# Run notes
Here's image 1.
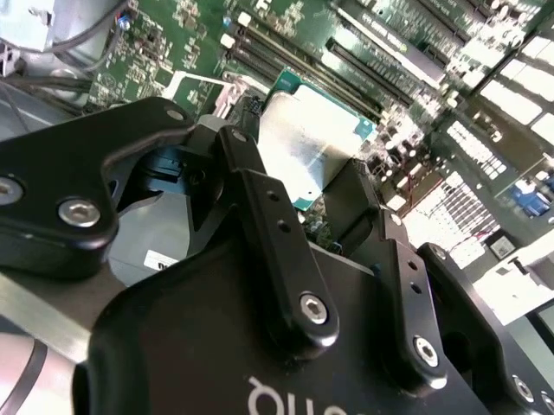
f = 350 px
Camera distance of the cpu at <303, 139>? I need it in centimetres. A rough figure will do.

15 cm

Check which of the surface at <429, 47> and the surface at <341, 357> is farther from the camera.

the surface at <429, 47>

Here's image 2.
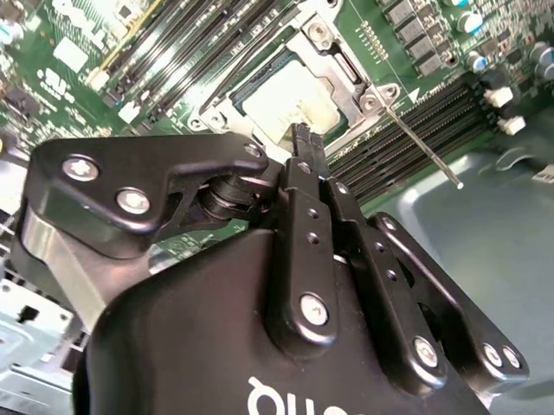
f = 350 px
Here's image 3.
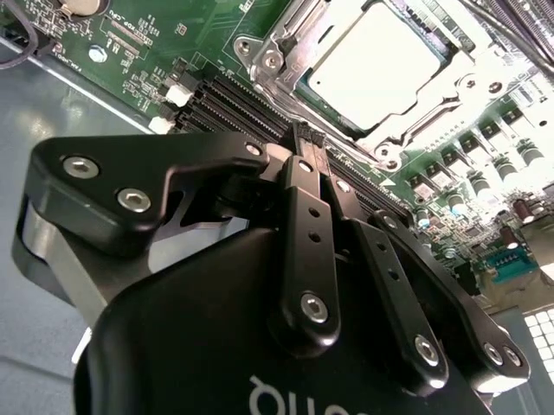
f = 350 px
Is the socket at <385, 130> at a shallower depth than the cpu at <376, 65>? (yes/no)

no

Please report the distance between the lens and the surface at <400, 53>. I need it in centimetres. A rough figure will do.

14 cm

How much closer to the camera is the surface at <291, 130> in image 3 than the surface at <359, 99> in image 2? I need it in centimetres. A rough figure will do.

3 cm

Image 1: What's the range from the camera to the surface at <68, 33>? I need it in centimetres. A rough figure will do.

28 cm

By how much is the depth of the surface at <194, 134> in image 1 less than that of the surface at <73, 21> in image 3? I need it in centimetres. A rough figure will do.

4 cm

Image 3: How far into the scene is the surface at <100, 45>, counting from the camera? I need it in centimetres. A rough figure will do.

16 cm

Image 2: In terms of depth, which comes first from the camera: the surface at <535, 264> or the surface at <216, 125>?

the surface at <535, 264>

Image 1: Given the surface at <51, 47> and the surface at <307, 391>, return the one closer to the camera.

the surface at <307, 391>

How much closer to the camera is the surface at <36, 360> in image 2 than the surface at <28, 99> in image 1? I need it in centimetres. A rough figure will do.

11 cm

